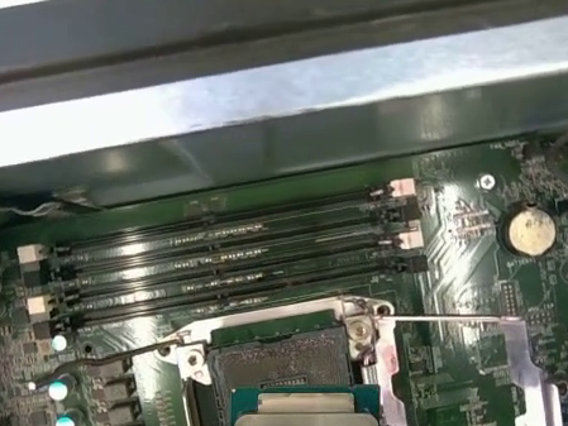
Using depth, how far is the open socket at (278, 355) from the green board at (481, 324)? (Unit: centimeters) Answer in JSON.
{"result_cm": 8.9}

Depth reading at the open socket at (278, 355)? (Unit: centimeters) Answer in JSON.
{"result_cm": 20.7}

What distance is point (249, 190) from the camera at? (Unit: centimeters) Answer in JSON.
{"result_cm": 21.2}

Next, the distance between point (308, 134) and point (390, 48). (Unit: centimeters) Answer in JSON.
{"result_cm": 7.2}

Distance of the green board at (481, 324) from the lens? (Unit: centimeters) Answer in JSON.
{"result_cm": 21.4}

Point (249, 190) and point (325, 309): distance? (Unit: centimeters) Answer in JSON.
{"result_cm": 5.9}

